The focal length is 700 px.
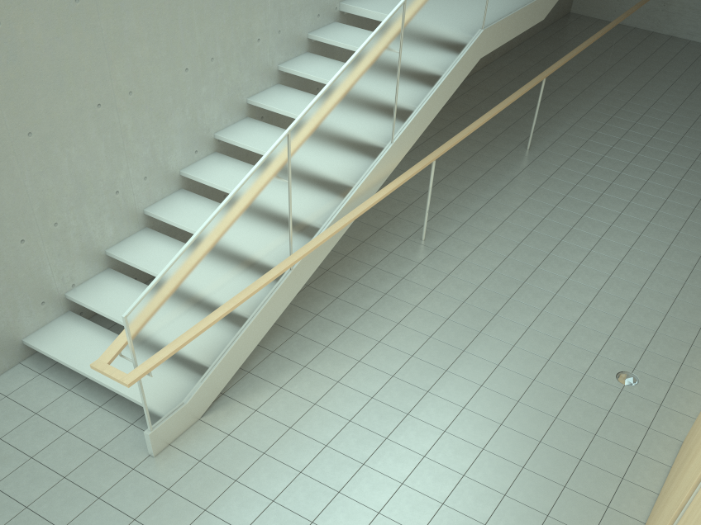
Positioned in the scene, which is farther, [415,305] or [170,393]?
[415,305]

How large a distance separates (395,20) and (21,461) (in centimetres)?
420

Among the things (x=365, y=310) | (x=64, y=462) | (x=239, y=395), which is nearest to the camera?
(x=64, y=462)

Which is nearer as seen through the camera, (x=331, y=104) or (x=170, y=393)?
(x=170, y=393)

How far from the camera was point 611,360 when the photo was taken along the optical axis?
6.03 m

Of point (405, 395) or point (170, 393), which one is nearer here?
point (170, 393)

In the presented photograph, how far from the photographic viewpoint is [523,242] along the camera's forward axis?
7625 mm

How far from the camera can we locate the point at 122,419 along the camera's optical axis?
5.13m

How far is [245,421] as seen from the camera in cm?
517

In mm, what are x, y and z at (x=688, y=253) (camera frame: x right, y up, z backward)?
(3476, 76, -7602)

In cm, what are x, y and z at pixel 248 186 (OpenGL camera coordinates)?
(-66, 46, -497)

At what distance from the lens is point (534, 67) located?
39.5 ft

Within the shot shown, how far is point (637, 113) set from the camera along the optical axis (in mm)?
10716

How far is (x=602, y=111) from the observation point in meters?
10.7

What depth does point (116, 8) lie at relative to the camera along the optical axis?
575cm

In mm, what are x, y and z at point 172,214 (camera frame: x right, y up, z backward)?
(-1505, 376, -6380)

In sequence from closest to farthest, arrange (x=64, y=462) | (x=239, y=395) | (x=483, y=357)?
(x=64, y=462) < (x=239, y=395) < (x=483, y=357)

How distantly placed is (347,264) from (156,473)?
3.07 meters

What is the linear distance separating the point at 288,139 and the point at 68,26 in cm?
165

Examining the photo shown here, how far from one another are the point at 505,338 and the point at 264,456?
8.17 feet

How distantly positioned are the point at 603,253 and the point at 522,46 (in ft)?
20.2

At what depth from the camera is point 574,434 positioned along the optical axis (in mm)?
5220

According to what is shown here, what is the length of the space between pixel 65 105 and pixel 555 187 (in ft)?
17.6
